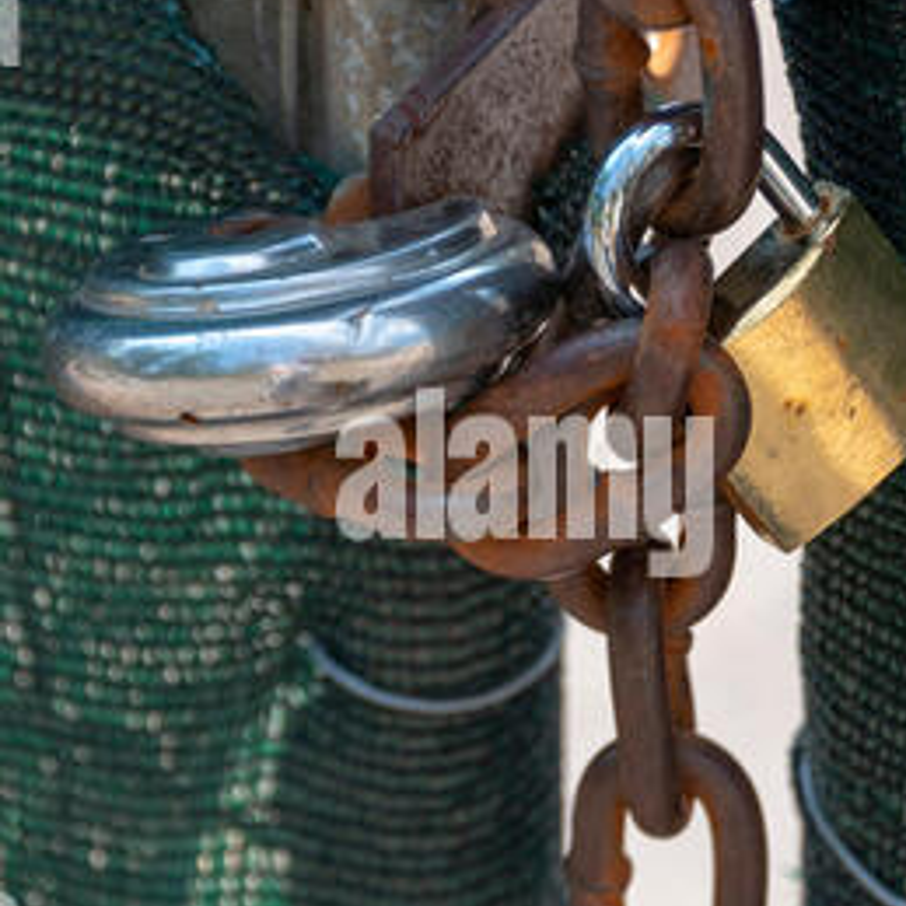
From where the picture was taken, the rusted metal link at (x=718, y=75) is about 20.9 in away.
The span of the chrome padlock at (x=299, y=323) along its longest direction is 2.9 in.
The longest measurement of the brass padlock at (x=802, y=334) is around 2.6 in.
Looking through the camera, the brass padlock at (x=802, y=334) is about 23.3 in away.
